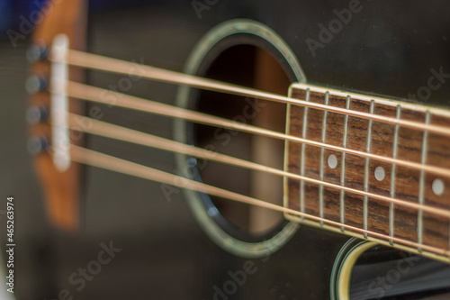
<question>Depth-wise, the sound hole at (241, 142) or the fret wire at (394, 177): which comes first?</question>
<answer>the fret wire</answer>
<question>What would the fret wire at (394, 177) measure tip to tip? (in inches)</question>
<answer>approx. 2 in</answer>
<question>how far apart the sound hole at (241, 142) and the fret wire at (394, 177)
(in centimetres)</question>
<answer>approx. 13 cm</answer>
